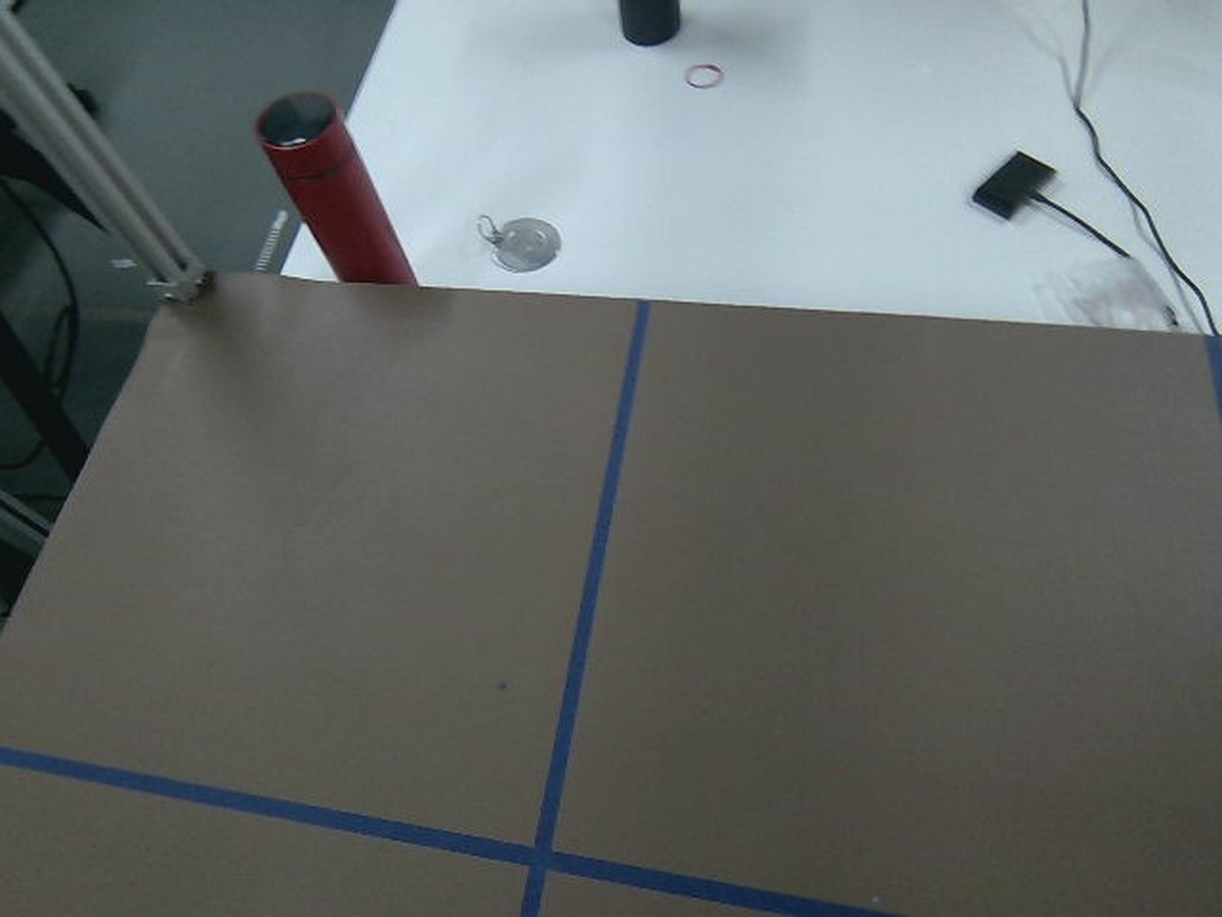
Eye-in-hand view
> From this photo, how wide is the red cylinder? Use inches. Tell me briefly.
2.3 inches or so.
> How far away from the viewer does the red cylinder sit? Use inches. Tell me briefly.
Somewhere near 26.1 inches.
